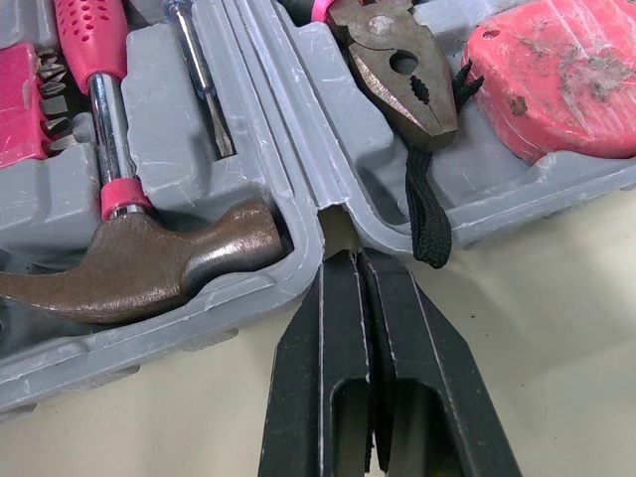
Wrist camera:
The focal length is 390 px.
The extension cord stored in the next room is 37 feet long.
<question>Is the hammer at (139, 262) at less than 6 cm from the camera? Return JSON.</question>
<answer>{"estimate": false}</answer>
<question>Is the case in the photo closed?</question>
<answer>No, it's open.</answer>
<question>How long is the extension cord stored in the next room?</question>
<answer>The extension cord is 37 feet long.</answer>
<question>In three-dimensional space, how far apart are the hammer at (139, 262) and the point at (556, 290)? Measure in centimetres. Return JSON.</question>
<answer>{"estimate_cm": 11.3}</answer>
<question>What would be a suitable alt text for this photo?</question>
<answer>A black gripper reaches toward the hinge of an open grey toolbox holding pink-accented tools.</answer>
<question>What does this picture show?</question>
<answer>It shows an open grey tool case with a claw hammer, a screwdriver, pliers and a round-edged pink item, with a black gripper in front of it.</answer>
